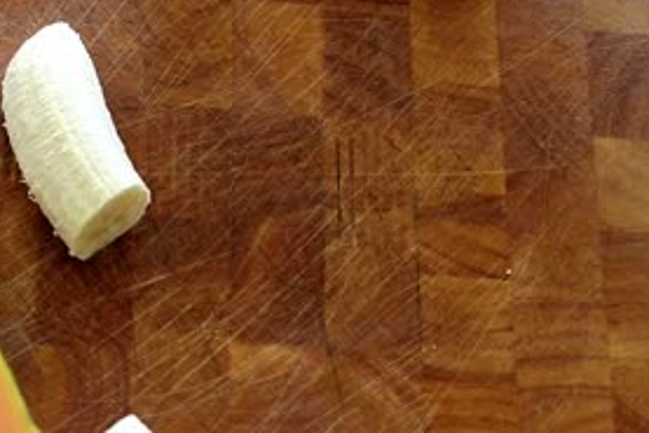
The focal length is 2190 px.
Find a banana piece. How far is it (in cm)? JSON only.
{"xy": [69, 143], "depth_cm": 78.2}
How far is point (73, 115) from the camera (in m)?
0.788
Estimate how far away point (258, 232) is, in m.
0.809
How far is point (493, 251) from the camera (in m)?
0.814
